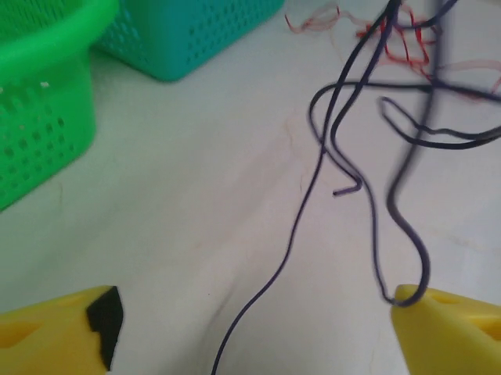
Operator: Is the claim 'the green basket seen at (48, 126) is not on the left side of the photo' correct?
Robot: no
Operator: If the camera panned left, would the teal basket seen at (166, 38)'s distance from the centre of the view grow?
Robot: no
Operator: Splitting the photo down the middle, which half would be wrong to throw away if the part of the teal basket seen at (166, 38) is needed, right or left?
Robot: left
